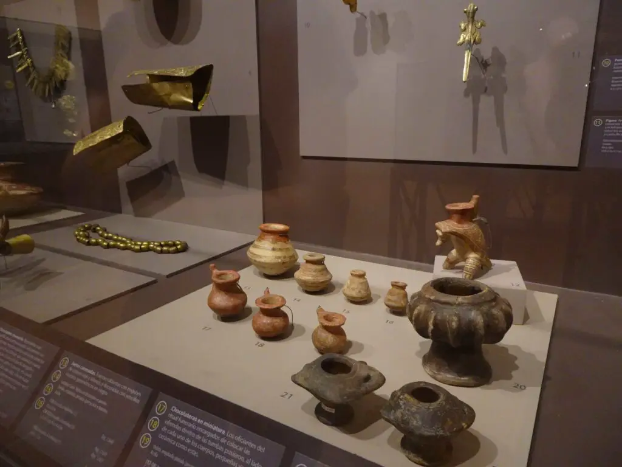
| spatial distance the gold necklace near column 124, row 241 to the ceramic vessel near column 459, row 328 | 0.77 metres |
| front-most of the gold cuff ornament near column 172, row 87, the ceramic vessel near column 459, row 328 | the ceramic vessel |
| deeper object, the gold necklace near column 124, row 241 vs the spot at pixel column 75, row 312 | the gold necklace near column 124, row 241 |
